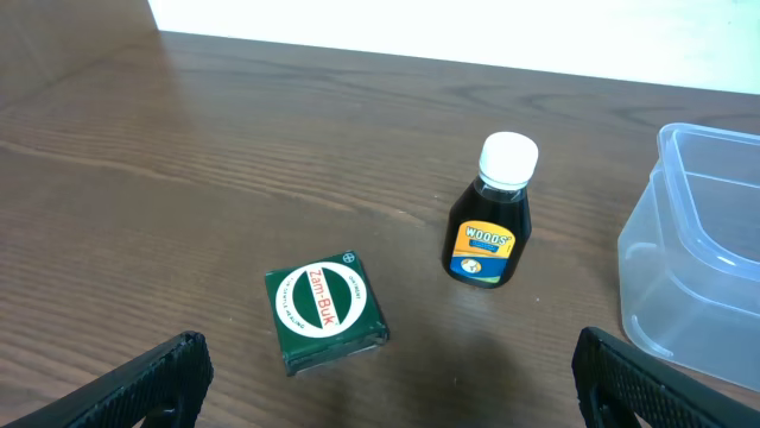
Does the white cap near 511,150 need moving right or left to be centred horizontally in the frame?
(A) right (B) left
(B) left
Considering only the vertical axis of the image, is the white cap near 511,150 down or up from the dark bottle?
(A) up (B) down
(A) up
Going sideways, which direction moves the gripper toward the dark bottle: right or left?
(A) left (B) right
(B) right
